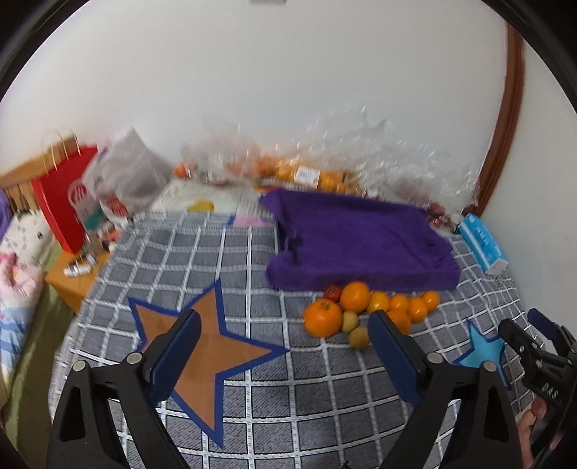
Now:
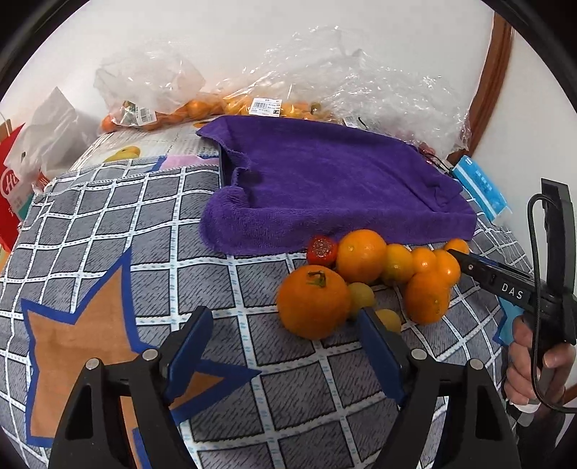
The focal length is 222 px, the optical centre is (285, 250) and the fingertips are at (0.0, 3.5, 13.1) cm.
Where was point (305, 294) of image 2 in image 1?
[318, 313]
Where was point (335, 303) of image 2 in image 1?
[333, 322]
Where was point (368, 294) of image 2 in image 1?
[353, 319]
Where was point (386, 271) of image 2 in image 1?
[369, 307]
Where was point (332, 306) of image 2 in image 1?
[331, 321]
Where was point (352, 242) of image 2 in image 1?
[349, 289]
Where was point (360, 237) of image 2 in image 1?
[353, 286]
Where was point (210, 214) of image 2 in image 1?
[271, 267]
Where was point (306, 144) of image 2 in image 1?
[334, 212]
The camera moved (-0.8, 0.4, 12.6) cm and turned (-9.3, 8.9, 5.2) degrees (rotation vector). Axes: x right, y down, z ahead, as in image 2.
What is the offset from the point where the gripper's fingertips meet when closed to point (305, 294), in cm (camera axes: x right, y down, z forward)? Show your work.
In image 1: (318, 313)
Lens distortion: too large to triangulate
Depth by eye: about 11.2 cm
Right of the camera = (x - centre x) * depth / focal length = (305 - 285) * 11.2 / 222 = 1.0 cm
Down from the camera = (y - centre y) * depth / focal length = (294 - 250) * 11.2 / 222 = 2.2 cm
Offset = (right, down, depth) - fingertips = (1.0, 2.2, 11.2) - (0.0, 3.5, 13.1) = (1.0, -1.3, -1.9) cm
Is that point where the fingertips would close? maybe
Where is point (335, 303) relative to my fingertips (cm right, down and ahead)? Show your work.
In image 1: (333, 322)
Lens distortion: small
Corrected for the turn = (333, 322) rotated by (9.3, -8.9, -5.2) degrees = (301, 280)
Disparity in x = 301 - 335 = -34 px
Pixels from centre = 301 - 285 = 16 px
Depth = (focal length * move right - pixels from centre * move ahead) / disparity = (222 * (-0.8) - 16 * 12.6) / (-34) = (-177.6 - 201.6) / (-34) = -379.2 / (-34) = 11.2 cm
Right of the camera = (x - centre x) * depth / focal length = (335 - 285) * 11.2 / 222 = 2.5 cm
Down from the camera = (y - centre y) * depth / focal length = (303 - 250) * 11.2 / 222 = 2.7 cm
Offset = (right, down, depth) - fingertips = (2.5, 2.7, 11.2) - (0.0, 3.5, 13.1) = (2.5, -0.8, -1.9) cm
Is that point where the fingertips would close? maybe
